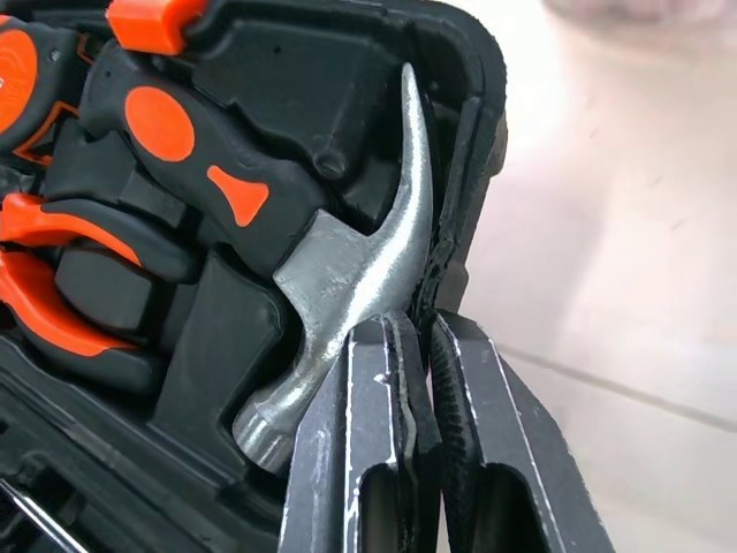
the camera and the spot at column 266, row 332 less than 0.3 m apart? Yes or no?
Yes.
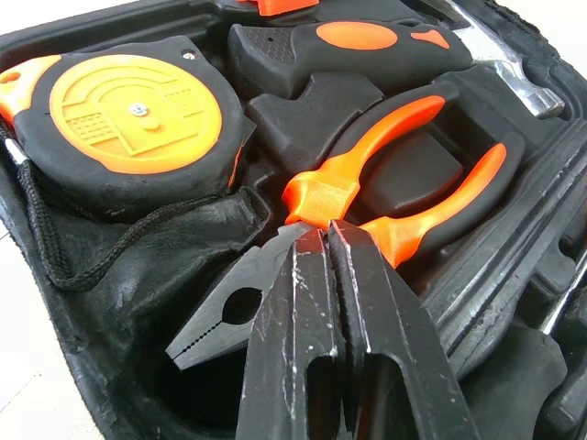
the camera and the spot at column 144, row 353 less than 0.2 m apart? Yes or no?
Yes.
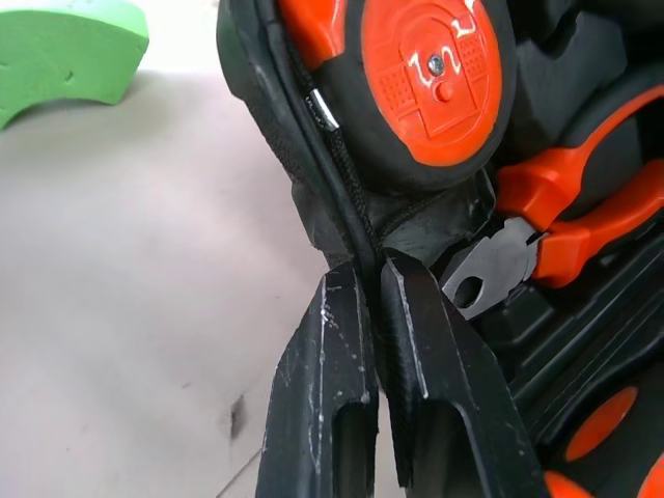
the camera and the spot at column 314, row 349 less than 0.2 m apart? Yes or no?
Yes.
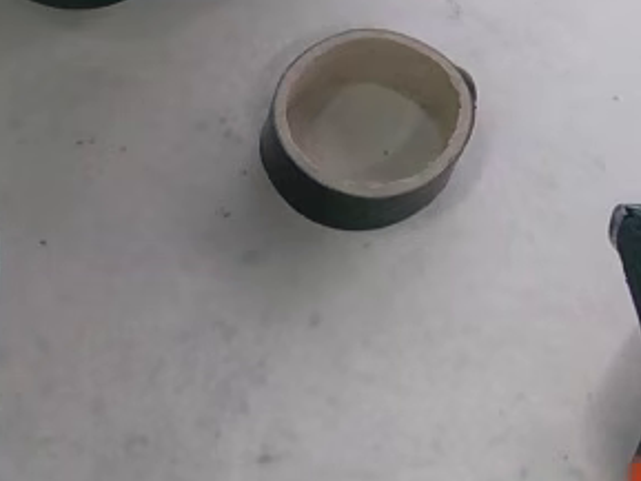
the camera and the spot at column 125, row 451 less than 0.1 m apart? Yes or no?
No.
